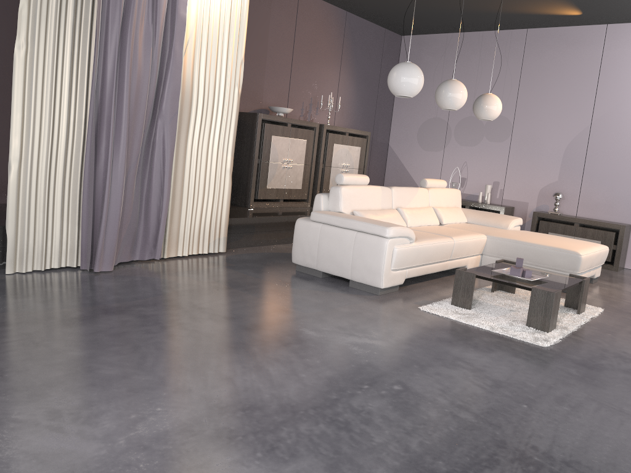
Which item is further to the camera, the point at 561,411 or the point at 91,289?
the point at 91,289

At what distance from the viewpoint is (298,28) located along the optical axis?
6946 millimetres

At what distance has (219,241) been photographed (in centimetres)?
497

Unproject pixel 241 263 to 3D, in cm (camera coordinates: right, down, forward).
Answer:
(-63, 47, 467)

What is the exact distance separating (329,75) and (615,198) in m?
4.02

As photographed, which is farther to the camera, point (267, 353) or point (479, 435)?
point (267, 353)

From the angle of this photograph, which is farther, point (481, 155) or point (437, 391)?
point (481, 155)

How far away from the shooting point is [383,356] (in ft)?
9.36

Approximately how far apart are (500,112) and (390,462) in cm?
478

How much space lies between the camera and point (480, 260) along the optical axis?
542cm

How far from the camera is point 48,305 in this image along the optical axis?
3.08 metres

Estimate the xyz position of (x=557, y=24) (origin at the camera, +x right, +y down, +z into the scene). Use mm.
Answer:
(3166, -2418, 7144)

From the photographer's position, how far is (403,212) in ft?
17.2

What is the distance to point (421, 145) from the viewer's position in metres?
8.55

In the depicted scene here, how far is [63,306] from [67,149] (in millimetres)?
1219

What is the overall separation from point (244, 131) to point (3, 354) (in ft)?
13.8

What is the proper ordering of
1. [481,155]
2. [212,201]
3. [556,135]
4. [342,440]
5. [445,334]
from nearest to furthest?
[342,440] < [445,334] < [212,201] < [556,135] < [481,155]

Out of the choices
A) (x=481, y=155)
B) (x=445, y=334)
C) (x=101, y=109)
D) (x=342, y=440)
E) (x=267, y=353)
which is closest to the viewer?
(x=342, y=440)

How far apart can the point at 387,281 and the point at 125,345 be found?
81.6 inches

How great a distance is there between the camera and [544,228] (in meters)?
6.97

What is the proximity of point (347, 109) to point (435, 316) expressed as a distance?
481 centimetres

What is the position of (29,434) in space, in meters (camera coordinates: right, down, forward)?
(-0.94, 0.74, 1.80)

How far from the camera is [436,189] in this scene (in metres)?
5.96
